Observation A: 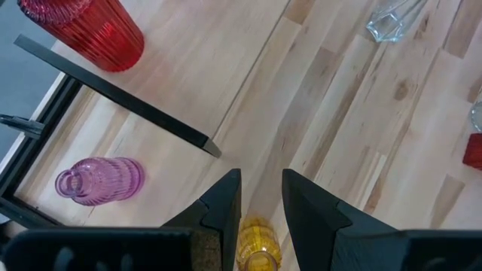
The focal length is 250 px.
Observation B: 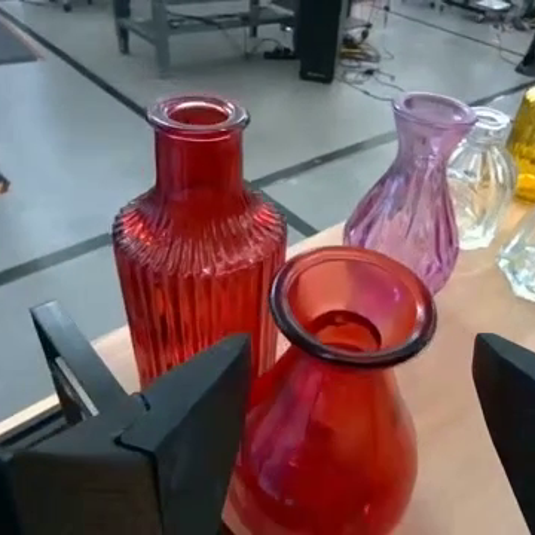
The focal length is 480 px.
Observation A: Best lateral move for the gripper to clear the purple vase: right.
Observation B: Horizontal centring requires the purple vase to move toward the left.
